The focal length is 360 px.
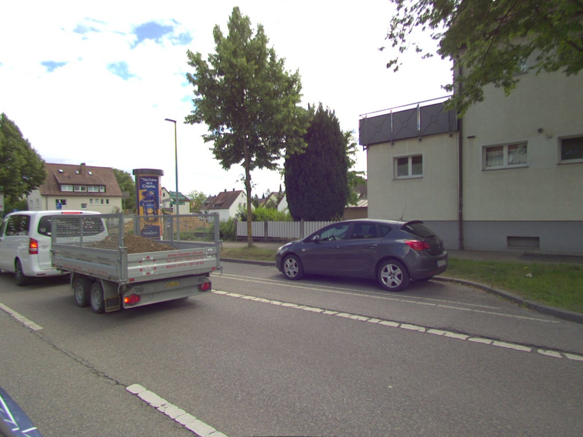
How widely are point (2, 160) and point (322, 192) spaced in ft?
115

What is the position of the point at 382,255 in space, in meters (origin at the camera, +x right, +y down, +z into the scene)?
(1.88, 0.75, 7.53)

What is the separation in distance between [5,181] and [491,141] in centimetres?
4129

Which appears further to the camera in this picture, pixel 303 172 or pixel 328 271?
pixel 303 172

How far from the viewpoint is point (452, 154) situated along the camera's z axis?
41.7 ft

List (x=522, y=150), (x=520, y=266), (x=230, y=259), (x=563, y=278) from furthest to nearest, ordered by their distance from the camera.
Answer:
(x=522, y=150) → (x=520, y=266) → (x=563, y=278) → (x=230, y=259)

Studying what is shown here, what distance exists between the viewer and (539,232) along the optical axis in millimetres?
11233

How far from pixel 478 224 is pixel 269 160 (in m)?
8.12

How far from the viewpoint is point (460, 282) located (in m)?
8.11

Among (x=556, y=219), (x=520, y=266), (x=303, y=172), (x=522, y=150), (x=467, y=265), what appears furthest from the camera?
(x=303, y=172)

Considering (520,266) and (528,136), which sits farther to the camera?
(528,136)

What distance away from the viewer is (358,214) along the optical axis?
88.9 ft

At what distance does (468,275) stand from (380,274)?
2435 mm

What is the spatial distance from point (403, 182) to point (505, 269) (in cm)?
608

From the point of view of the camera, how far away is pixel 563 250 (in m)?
10.9

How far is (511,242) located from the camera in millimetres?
11971

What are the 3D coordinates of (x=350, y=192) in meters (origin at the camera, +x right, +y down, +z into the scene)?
(2.86, -1.23, 17.53)

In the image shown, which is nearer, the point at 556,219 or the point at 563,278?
the point at 563,278

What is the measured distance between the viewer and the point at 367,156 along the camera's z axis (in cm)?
1481

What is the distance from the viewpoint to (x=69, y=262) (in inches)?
305

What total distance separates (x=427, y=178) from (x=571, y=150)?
4.59 meters

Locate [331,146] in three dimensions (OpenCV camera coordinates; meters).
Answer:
(1.82, -3.21, 16.67)

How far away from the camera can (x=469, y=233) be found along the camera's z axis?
12.5 m
